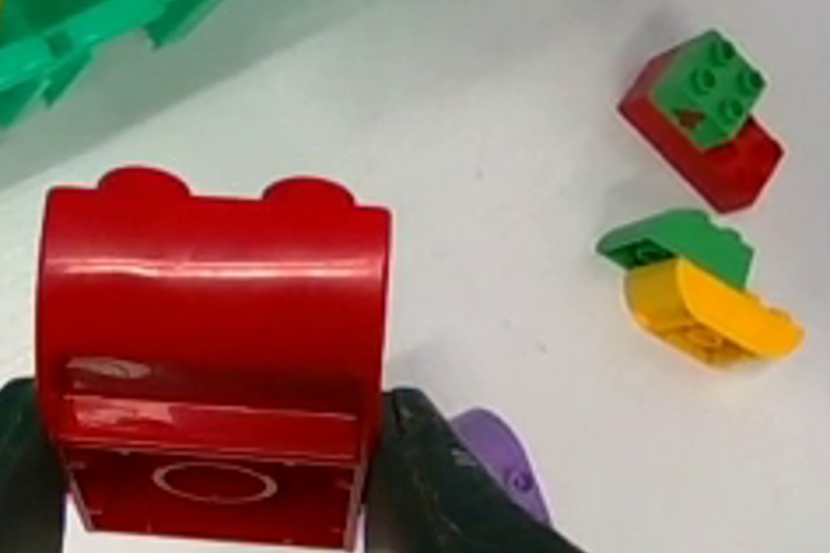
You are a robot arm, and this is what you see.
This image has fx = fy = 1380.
> Turning the image 90 degrees counterclockwise, in which half would the red lego seen at x=211, y=327 land, bottom or top?
bottom
> The red lego seen at x=211, y=327 sits toward which compass direction, east or west, if this photo was taken with the camera level and looking north?
west
